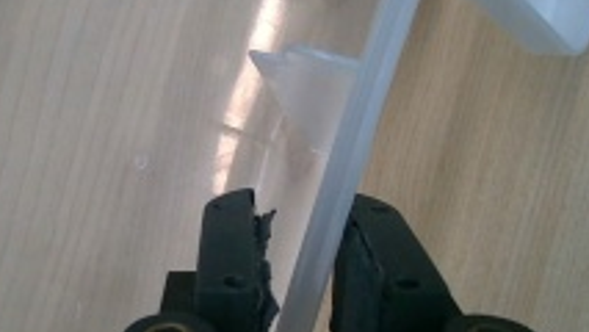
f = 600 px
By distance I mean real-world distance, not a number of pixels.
est. distance the spot at pixel [460, 62] to the spot at pixel [283, 12]: 5.7 cm.
estimated depth of the spot at pixel [454, 70]: 18.8 cm.
camera range to the spot at pixel [194, 181]: 19.1 cm.
viewer distance to the spot at pixel [460, 62]: 18.8 cm.
